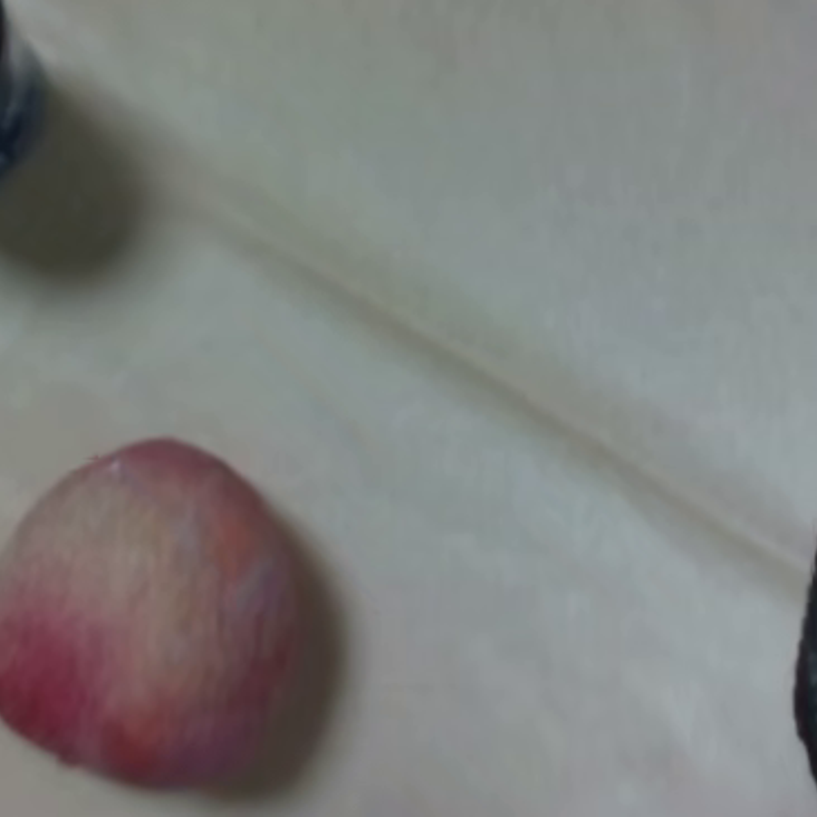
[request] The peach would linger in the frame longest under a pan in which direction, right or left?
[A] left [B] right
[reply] A
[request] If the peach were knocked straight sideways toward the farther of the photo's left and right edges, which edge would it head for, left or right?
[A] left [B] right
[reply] B
